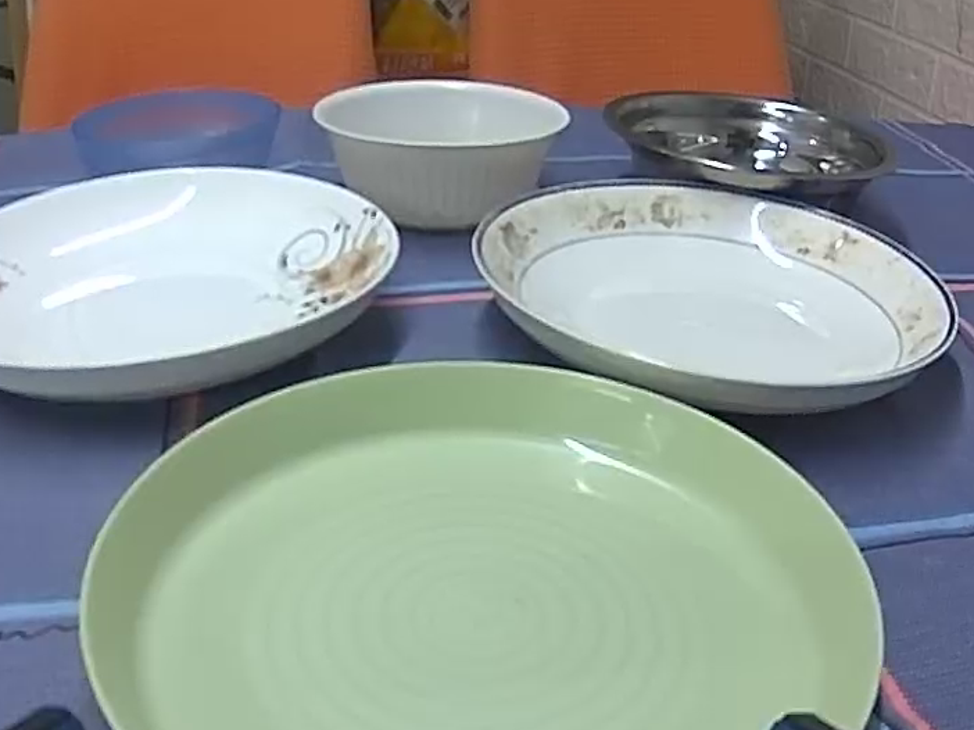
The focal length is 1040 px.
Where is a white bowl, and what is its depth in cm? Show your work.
Pixel: (443, 151)
Endpoints: (333, 156), (547, 156)
Size in pixels = 547 - 333 = 214 px
Real size ≈ 9.0 cm
Depth = focal length * real size / size in pixels = 1040 * 9.0 / 214 = 43.7 cm
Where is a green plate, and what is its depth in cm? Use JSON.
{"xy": [482, 630], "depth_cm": 23.5}
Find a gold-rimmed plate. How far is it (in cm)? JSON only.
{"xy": [718, 297], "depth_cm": 38.4}
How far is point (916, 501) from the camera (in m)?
0.28
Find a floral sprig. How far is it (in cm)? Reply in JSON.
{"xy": [328, 267], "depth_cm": 38.0}
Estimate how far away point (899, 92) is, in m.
1.04
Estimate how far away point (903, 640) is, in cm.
23.3
